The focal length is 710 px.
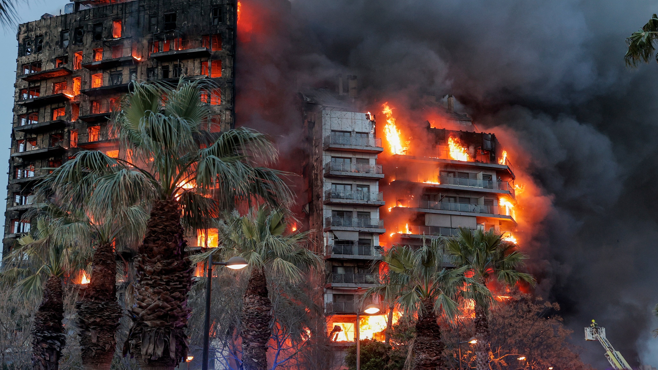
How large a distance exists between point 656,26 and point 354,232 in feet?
162

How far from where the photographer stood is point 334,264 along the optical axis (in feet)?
242

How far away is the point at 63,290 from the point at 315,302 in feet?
84.0

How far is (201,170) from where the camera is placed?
56.8ft

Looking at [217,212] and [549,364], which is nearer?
[217,212]

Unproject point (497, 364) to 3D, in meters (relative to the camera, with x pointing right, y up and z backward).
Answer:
(10.92, -11.67, -45.97)

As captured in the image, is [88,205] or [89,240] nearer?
[88,205]

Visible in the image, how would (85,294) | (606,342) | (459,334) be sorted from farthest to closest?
(606,342) → (459,334) → (85,294)

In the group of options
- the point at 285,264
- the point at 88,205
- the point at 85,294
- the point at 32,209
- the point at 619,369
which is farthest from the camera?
the point at 285,264

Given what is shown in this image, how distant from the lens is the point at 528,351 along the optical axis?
49.7m

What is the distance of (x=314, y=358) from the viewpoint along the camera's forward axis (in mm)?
58189

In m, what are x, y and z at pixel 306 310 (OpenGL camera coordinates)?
(-1.82, -9.95, -55.99)

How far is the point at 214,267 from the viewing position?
52.7 metres

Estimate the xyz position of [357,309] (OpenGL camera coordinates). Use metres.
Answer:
(1.25, -5.41, -30.85)

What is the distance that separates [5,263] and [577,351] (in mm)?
41988

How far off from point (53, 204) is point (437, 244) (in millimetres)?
17173

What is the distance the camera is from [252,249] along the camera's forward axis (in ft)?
108

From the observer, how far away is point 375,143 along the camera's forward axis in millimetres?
79064

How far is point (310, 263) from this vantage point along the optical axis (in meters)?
37.1

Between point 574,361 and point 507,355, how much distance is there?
7301mm

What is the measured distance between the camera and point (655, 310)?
47.0 m

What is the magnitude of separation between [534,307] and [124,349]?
40122mm

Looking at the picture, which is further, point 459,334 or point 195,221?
point 459,334
